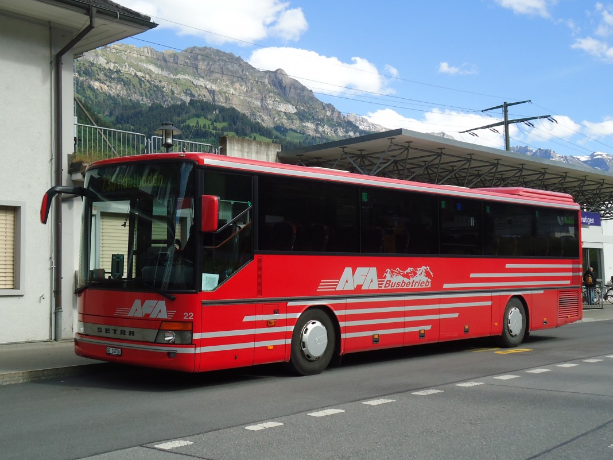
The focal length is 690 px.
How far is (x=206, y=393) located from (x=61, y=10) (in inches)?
356

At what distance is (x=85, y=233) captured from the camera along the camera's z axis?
9.97 m

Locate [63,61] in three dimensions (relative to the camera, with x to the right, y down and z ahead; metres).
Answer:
(-5.27, -3.66, 14.86)

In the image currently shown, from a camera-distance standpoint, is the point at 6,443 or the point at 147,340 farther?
the point at 147,340

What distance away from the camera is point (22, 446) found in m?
6.19

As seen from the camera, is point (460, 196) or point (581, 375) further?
point (460, 196)

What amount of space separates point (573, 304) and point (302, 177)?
31.7 feet

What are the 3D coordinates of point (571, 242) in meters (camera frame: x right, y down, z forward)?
(6.61, 0.30, 17.12)

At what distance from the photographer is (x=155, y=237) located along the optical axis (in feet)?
30.1

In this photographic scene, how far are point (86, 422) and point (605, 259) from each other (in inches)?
1585

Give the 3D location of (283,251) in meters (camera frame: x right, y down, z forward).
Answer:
(-0.34, 0.31, 10.20)

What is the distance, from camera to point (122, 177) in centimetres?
974

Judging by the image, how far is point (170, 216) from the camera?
911 cm

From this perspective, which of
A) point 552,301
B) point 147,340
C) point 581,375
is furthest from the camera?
point 552,301

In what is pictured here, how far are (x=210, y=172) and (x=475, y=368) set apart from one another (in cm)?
569

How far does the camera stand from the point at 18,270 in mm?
13985

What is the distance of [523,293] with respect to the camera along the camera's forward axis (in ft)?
50.5

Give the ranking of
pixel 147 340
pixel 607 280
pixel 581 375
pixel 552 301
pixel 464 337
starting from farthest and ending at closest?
1. pixel 607 280
2. pixel 552 301
3. pixel 464 337
4. pixel 581 375
5. pixel 147 340

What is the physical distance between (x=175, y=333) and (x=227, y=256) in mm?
1257

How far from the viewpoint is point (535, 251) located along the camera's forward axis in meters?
15.8

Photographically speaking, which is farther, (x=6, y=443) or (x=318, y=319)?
(x=318, y=319)

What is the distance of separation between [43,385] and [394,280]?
587 centimetres

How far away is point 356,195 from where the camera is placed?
37.7 ft
